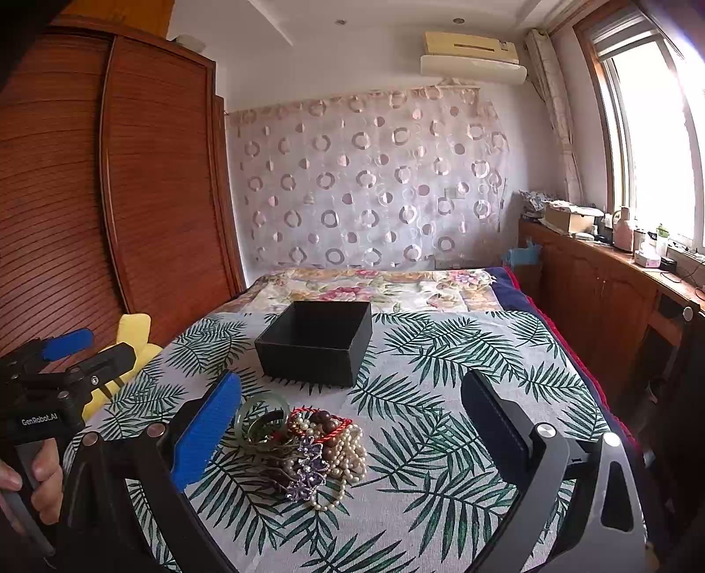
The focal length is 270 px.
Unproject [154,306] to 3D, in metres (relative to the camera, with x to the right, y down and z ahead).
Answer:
(-0.790, 0.038, 0.883)

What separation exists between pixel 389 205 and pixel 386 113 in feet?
2.514

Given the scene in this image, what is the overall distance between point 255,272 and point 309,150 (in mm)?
1213

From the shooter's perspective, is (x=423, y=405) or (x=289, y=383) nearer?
(x=423, y=405)

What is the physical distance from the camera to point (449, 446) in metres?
0.219

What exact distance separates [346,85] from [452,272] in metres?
1.727

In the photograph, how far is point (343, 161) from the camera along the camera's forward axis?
197.2 centimetres

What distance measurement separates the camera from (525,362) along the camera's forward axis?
1.004 feet

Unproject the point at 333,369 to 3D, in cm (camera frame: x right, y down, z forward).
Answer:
(-2.1, 8.4, 31.0)

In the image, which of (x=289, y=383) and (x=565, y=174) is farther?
(x=565, y=174)

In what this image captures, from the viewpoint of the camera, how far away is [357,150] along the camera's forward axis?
1924 millimetres

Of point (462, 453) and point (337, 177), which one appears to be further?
point (337, 177)

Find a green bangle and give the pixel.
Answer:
(261,418)

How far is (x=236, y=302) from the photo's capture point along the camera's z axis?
124.1cm

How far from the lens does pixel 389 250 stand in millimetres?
2205

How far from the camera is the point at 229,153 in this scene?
6.687 ft

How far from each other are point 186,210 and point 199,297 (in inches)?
16.72

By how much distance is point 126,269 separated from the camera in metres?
0.731

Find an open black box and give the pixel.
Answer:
[318,342]
